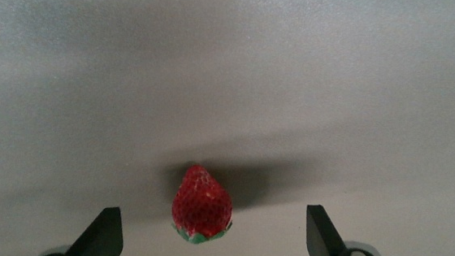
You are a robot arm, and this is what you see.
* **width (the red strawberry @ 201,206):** 3 centimetres
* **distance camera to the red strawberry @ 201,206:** 15 centimetres
